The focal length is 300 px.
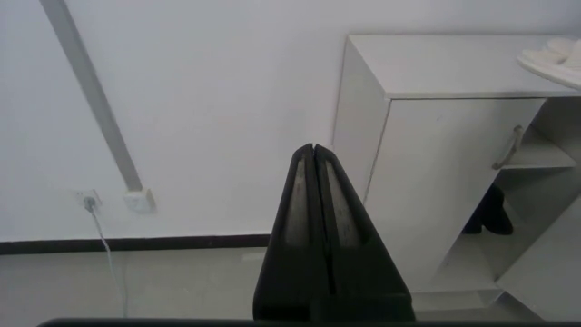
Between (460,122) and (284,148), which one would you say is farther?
(284,148)

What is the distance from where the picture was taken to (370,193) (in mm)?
471

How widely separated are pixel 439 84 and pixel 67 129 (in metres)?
0.755

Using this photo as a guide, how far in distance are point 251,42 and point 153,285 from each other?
0.759m

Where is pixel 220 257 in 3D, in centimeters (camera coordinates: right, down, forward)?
(-21.9, 28.7, 95.3)

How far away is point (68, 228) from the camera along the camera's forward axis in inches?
35.33

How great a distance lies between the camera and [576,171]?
573 millimetres

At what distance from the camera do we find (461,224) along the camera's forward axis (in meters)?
0.576

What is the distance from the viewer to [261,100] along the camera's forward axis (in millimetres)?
643

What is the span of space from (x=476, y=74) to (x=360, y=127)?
0.176 metres

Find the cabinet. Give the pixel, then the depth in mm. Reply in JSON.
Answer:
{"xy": [436, 154], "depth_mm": 434}

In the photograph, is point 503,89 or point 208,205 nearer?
point 503,89

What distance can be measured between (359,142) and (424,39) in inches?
9.00

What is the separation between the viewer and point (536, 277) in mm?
685

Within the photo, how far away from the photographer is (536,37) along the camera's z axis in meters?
0.555

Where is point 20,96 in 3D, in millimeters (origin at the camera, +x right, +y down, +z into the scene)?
(-556, -148, 614)

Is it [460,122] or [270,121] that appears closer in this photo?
[460,122]

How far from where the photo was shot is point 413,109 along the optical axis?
0.374 m
